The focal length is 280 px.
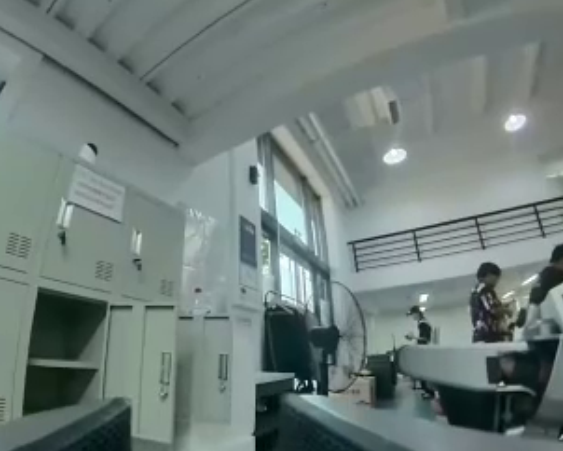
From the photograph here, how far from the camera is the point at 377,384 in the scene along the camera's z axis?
4.727 m

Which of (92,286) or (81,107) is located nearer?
(92,286)

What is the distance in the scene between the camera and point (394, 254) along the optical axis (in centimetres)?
663.6

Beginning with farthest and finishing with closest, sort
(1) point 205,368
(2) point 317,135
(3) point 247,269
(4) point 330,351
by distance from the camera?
(2) point 317,135, (3) point 247,269, (4) point 330,351, (1) point 205,368

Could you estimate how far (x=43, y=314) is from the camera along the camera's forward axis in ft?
2.671

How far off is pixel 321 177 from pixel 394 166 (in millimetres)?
1936

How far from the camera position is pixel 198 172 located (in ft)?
7.242

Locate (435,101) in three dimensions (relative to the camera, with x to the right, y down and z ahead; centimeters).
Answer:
(282.9, -225.8, 493.0)

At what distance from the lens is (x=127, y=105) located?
5.267ft

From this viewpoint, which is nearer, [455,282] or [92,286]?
[92,286]

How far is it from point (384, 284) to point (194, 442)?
6253 mm

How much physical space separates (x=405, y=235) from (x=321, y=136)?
3.068 metres

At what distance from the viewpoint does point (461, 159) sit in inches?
240.58

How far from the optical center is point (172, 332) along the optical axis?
737 millimetres

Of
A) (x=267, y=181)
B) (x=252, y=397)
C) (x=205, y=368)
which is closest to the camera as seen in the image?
(x=205, y=368)

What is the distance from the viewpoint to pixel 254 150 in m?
3.339

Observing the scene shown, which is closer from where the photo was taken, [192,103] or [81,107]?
[81,107]

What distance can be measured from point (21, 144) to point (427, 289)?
7117mm

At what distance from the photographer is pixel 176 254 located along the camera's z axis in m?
1.133

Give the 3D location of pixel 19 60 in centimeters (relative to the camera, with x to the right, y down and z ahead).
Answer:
(-126.6, -93.7, 97.4)

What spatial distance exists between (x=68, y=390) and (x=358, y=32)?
7.468 feet

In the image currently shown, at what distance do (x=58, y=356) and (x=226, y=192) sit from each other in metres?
1.928

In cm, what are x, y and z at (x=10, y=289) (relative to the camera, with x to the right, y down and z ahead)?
(-69.6, 14.9, 50.2)
